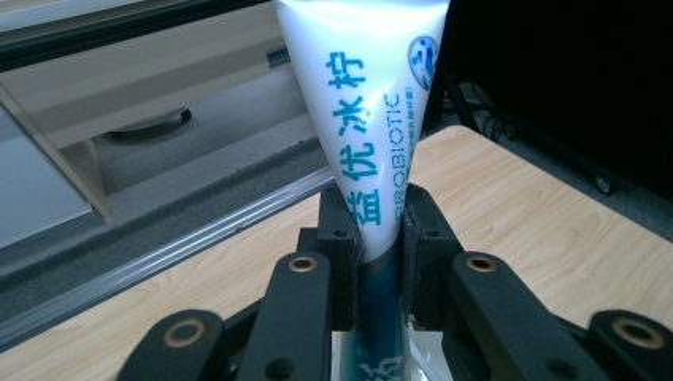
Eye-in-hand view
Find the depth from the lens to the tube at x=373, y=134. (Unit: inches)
3.2
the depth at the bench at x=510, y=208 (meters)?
0.435
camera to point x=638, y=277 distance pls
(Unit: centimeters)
35.6
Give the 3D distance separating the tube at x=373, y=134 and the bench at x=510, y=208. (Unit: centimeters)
41.5
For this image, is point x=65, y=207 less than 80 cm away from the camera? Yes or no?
No
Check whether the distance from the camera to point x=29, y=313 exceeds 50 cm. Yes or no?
Yes
